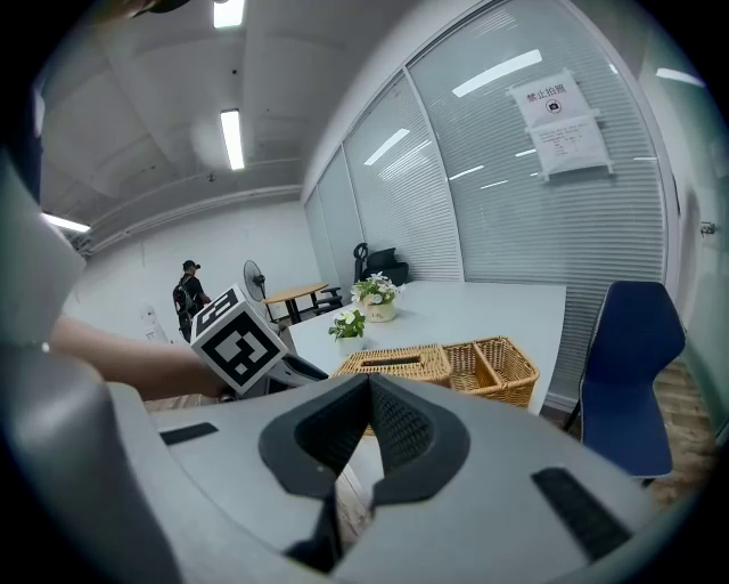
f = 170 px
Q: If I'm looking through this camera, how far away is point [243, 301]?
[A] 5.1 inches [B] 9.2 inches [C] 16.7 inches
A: [A]
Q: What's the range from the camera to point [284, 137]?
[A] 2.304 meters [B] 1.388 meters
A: [A]
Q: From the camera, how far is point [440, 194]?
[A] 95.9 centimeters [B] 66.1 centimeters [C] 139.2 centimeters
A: [A]
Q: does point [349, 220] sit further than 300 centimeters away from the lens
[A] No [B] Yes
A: [A]
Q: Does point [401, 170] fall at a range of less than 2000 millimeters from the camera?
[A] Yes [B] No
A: [A]
